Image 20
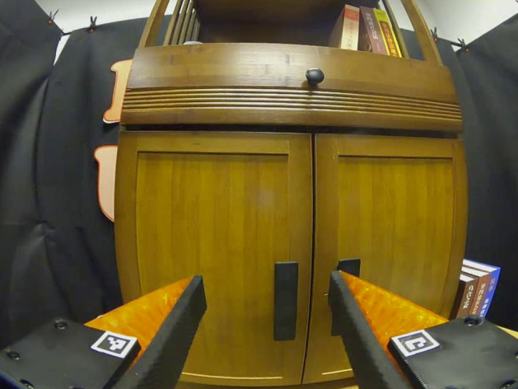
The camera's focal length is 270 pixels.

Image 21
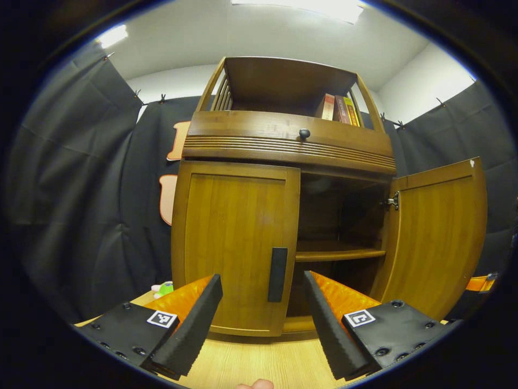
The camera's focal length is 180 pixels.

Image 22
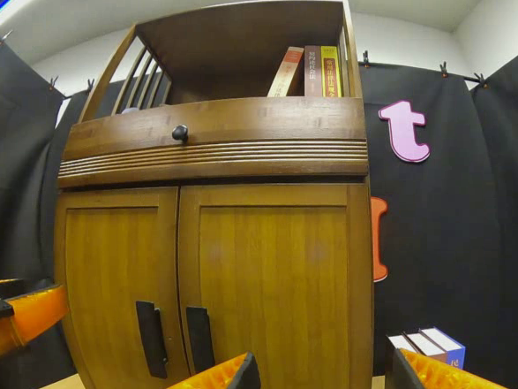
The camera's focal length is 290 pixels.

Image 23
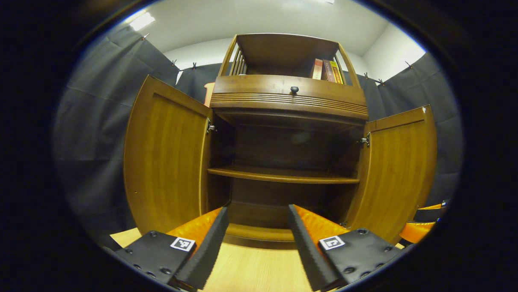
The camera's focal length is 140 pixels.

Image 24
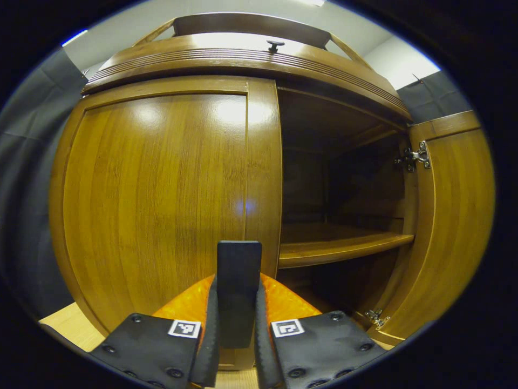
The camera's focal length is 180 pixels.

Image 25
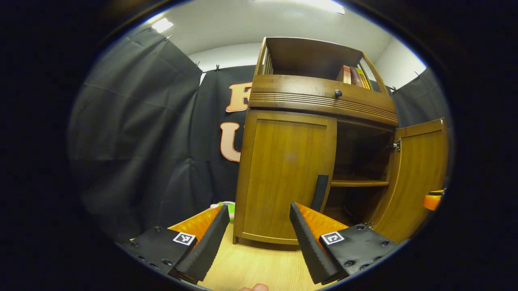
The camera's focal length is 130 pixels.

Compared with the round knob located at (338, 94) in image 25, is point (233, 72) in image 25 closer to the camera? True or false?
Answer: false
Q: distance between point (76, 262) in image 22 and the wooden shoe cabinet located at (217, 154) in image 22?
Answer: Somewhere around 32.7 cm.
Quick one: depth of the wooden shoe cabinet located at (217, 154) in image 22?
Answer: Roughly 42.7 cm from the viewpoint.
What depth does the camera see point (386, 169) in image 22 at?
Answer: About 86.2 cm from the camera.
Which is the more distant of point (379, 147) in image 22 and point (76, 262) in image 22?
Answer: Farther: point (379, 147) in image 22
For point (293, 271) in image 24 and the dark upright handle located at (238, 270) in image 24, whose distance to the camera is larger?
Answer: The farther one is point (293, 271) in image 24.
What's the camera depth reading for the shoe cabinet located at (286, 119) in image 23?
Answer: The shoe cabinet located at (286, 119) in image 23 sits about 44.7 cm away.
